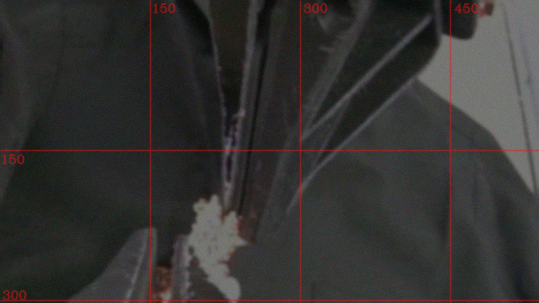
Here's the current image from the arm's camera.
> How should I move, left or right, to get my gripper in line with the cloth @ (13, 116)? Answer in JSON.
{"value": "left"}
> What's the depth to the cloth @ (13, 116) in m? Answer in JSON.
{"value_m": 0.231}
